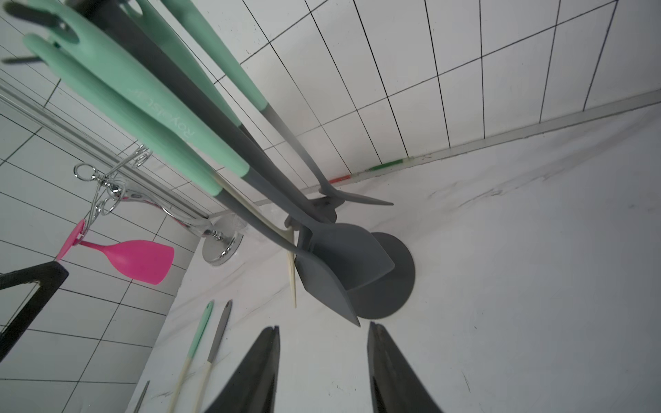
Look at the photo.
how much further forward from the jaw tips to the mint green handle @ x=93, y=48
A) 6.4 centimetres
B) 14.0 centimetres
A

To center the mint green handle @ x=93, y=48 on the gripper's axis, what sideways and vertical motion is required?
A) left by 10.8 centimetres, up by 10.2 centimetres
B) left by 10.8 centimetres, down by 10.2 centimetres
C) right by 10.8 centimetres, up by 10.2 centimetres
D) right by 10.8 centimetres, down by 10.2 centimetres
A

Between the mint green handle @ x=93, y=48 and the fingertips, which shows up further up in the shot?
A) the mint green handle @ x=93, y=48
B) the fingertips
A

